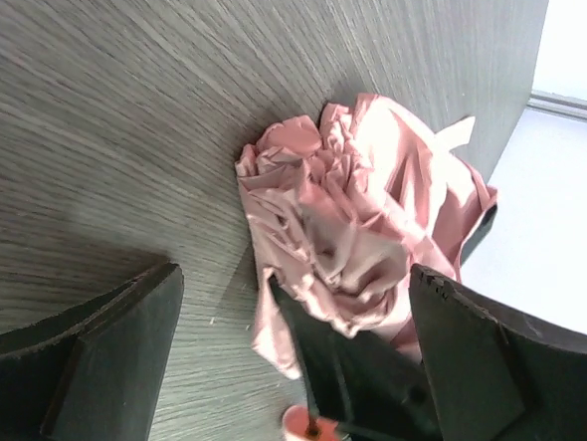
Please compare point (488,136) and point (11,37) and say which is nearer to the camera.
point (11,37)
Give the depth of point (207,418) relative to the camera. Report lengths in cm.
22.3
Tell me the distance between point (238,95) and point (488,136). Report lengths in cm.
52.7
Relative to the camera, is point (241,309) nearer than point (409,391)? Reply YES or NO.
NO
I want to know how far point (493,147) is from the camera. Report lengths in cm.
64.3
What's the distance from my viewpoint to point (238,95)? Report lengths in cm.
14.7
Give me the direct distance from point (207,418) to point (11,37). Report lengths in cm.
20.6
